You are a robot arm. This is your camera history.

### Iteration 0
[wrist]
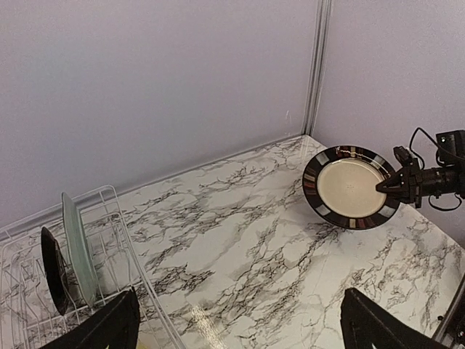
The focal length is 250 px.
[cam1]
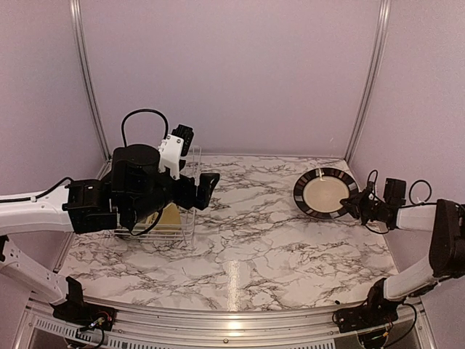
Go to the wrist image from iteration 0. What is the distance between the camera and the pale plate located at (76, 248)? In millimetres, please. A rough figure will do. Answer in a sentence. Relative to the camera, the pale plate located at (76, 248) sits at a depth of 274 millimetres.
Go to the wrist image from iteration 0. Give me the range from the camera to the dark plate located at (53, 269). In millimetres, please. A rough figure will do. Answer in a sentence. The z-distance from the camera to the dark plate located at (53, 269) is 284 millimetres.

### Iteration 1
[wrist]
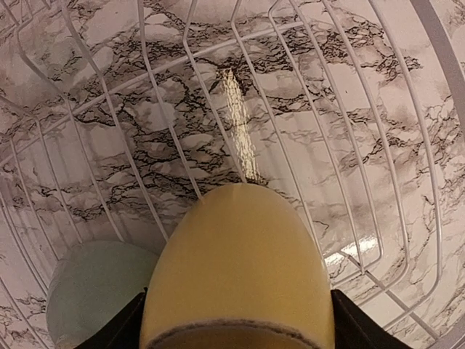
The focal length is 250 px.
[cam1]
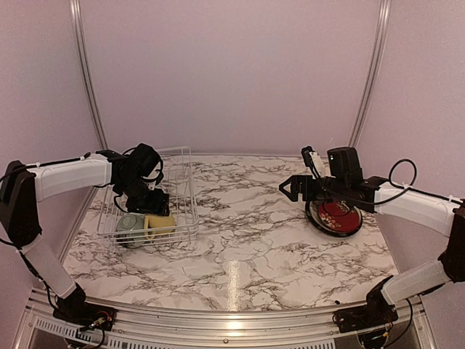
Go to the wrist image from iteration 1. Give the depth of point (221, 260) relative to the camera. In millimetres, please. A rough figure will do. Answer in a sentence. Point (221, 260) appears at a camera distance of 74 millimetres.
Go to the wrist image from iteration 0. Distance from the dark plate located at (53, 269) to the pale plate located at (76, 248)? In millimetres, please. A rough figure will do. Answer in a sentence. Going straight from the pale plate located at (76, 248) to the dark plate located at (53, 269) covers 79 millimetres.
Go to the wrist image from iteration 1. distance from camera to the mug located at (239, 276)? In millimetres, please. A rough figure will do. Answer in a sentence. Along the camera's viewing axis, the mug located at (239, 276) is 66 millimetres out.
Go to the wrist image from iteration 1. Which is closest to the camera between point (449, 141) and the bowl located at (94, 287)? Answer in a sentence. Comparing point (449, 141) with the bowl located at (94, 287), the nearer to the camera is the bowl located at (94, 287).
